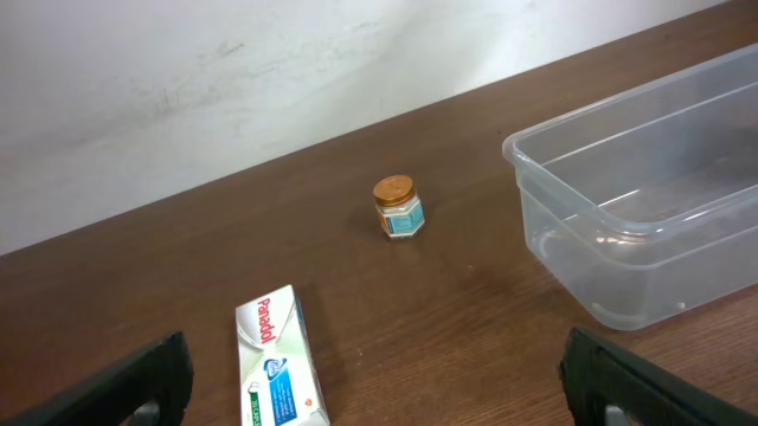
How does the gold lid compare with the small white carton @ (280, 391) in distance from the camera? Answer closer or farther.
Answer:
farther
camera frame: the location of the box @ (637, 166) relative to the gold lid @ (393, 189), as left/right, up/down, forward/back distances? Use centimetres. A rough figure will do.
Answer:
21 right, 2 up, 4 back
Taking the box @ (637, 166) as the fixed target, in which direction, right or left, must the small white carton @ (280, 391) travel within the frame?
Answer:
right
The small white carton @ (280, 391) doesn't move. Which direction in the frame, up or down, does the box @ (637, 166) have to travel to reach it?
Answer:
down
